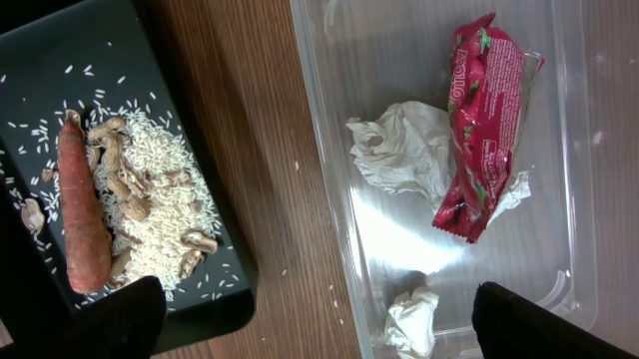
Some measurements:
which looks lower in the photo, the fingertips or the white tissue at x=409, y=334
The white tissue at x=409, y=334.
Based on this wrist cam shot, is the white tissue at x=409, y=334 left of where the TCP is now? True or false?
False.
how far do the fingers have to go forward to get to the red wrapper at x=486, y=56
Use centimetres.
13.6 cm.
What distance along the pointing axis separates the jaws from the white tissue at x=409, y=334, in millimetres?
94 mm.
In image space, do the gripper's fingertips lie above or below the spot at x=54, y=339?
Above.
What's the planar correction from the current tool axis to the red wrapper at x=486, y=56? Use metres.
0.100 m right; 0.054 m up.
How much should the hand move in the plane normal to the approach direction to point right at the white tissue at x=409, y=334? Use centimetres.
6.7 cm right; 13.7 cm down.
